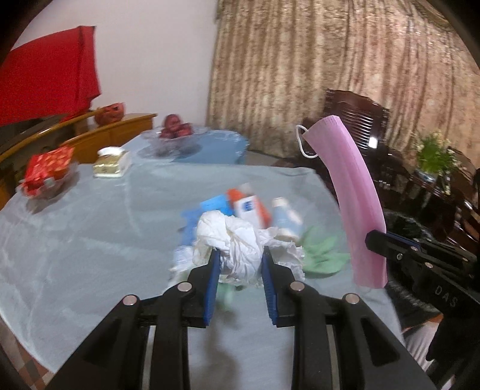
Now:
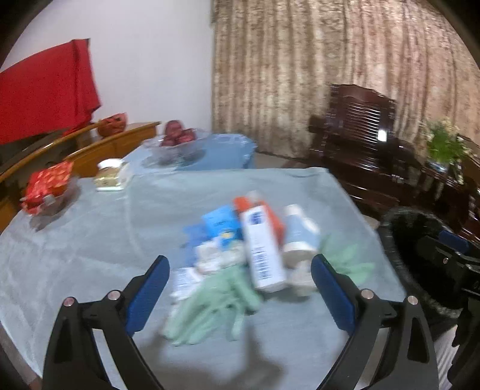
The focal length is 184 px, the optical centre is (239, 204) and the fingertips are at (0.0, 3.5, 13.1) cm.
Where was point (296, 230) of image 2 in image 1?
[282, 219]
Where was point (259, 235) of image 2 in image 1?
[250, 220]
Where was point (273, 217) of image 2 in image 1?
[262, 207]
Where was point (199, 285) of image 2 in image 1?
[195, 261]
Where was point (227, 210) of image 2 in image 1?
[222, 199]
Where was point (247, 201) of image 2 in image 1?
[239, 192]
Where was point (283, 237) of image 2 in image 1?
[270, 223]
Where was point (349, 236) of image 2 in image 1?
[330, 229]
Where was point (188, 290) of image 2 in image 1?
[186, 264]
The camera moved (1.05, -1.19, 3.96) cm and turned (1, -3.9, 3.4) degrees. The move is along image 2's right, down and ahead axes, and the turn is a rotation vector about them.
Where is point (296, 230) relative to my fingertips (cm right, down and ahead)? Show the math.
In image 1: (282, 219)
Lens distortion: too large to triangulate
Depth by eye ≈ 24.3 cm
Right of the camera ≈ 7.7 cm
Down from the camera ≈ 3.6 cm
Offset = (right, down, depth) − fingertips = (7.7, 3.6, 24.3) − (0.0, 3.5, 13.1) = (7.7, 0.1, 11.2) cm
Between the fingers? no
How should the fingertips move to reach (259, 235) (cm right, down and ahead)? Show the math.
In image 1: (250, 220)
Lens distortion: small
Corrected for the turn = (250, 220) rotated by (-1, 3.9, -3.4) degrees = (264, 222)
Parallax in y = 222 − 235 = -13 px
Pixels from centre = 222 − 204 = 18 px
Depth = (focal length × move down − pixels from centre × move ahead) ÷ parallax = (184 × (-1.19) − 18 × 3.96) ÷ (-13) = (-218.96 − 71.28) ÷ (-13) = -290.24 ÷ (-13) = 22.3 cm
Right of the camera = (x − centre x) × depth ÷ focal length = (259 − 239) × 22.3 ÷ 184 = 2.4 cm
Down from the camera = (y − centre y) × depth ÷ focal length = (235 − 204) × 22.3 ÷ 184 = 3.8 cm
Offset = (right, down, depth) − fingertips = (2.4, 3.8, 22.3) − (0.0, 3.5, 13.1) = (2.4, 0.3, 9.2) cm
Between the fingers? no
